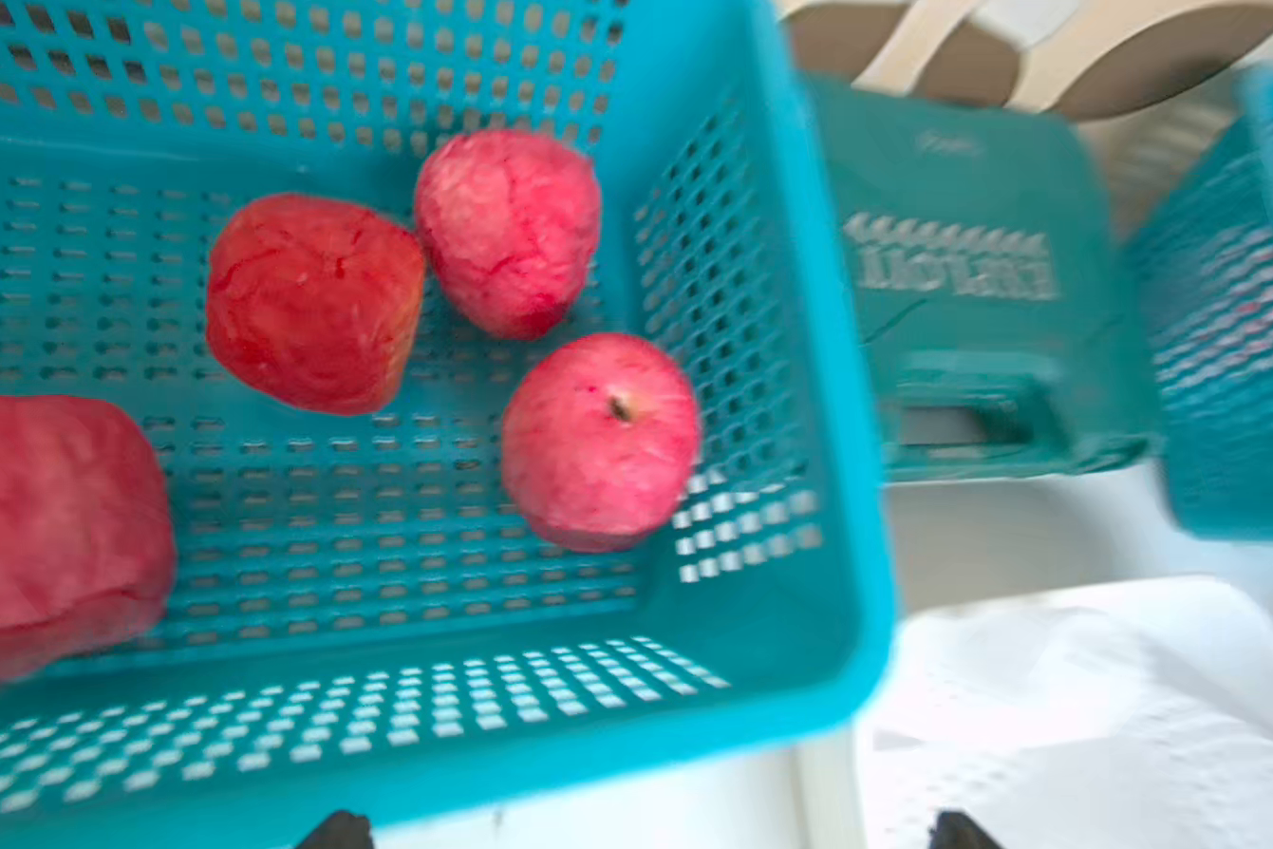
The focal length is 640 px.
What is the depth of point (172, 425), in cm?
23.2
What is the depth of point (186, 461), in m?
0.23
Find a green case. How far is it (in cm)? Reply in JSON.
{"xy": [998, 317], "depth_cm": 30.8}
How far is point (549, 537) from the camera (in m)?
0.23
